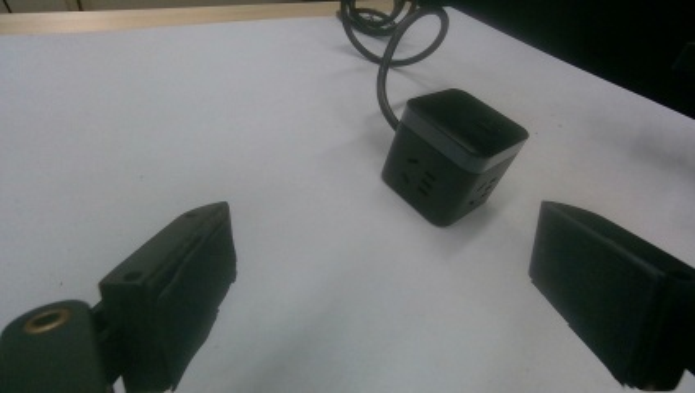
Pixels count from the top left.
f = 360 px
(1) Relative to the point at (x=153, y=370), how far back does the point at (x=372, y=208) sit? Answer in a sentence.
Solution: The camera's distance to the point at (x=372, y=208) is greater than its distance to the point at (x=153, y=370) by 156 mm.
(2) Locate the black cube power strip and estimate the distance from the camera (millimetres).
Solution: (x=451, y=154), 191 mm
